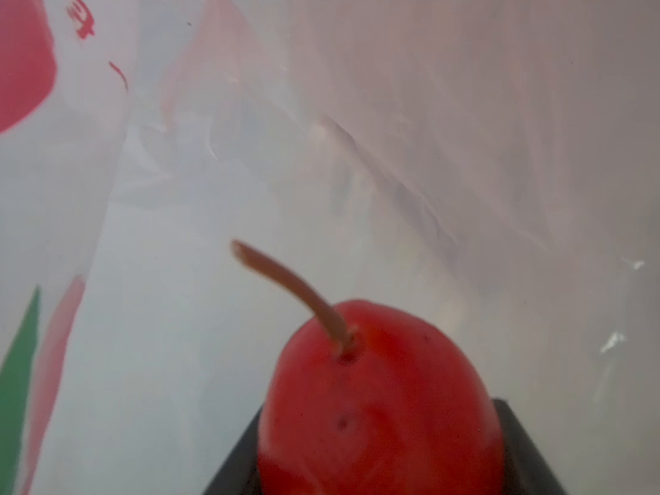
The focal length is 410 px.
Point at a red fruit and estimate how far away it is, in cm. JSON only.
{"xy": [379, 420], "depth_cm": 6.4}
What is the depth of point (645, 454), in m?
0.17
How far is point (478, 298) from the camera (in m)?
0.23
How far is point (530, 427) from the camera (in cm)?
23.2
